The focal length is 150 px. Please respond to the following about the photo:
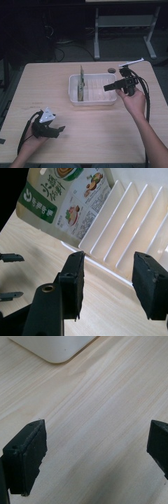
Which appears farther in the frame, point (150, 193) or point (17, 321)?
point (150, 193)

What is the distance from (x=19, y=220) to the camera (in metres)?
0.478

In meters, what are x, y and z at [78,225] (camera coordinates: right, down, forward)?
(-0.007, -0.038, 0.218)

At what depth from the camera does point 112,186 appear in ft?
0.801

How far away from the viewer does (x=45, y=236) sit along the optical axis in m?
0.387

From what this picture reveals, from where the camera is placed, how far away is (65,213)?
194mm

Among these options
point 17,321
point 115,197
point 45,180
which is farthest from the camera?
point 115,197

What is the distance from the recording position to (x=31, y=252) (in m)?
0.397

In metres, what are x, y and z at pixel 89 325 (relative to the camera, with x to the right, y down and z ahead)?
(0.009, 0.121, 0.251)

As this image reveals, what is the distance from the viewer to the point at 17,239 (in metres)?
0.451

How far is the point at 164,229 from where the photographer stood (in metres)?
0.183

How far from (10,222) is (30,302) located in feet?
0.959

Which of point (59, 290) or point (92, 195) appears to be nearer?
point (59, 290)

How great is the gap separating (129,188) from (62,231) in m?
0.118

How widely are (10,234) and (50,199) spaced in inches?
14.30

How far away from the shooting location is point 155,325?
0.198m

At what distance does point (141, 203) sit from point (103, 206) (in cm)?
5.6

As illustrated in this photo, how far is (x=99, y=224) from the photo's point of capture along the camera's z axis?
9.24 inches

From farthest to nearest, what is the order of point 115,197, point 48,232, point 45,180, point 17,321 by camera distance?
point 115,197 > point 48,232 > point 45,180 > point 17,321

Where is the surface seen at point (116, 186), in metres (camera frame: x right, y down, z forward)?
(0.052, -0.104, 0.238)

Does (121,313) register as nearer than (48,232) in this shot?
No

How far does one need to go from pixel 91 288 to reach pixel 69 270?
0.661ft
